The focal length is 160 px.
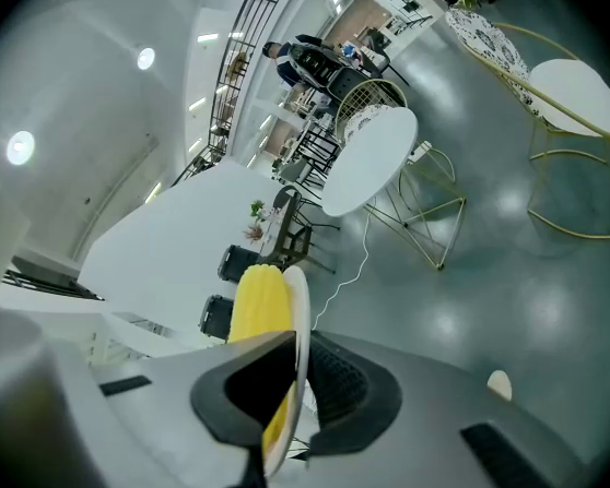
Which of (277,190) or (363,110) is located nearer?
(363,110)

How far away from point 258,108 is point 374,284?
590.4 cm

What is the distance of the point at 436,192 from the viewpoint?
0.91 meters

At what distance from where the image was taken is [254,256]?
255.2cm

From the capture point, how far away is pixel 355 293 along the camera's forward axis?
122.2 cm

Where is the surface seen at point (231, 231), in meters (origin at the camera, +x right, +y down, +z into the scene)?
(-1.437, -0.245, 3.068)

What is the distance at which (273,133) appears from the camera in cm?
611.4

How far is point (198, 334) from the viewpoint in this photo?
230.4cm

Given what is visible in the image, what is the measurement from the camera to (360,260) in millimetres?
1341

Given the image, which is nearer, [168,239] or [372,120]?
[372,120]

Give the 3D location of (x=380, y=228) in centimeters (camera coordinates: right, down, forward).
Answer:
(61.2, -12.8, 126.7)

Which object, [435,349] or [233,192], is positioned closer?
[435,349]

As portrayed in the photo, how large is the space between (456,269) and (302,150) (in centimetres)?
335.9

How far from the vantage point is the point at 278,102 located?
422.1 cm

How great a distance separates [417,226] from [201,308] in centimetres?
315.9

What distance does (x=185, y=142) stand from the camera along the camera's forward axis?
4845 millimetres

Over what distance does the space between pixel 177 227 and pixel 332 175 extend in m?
3.19

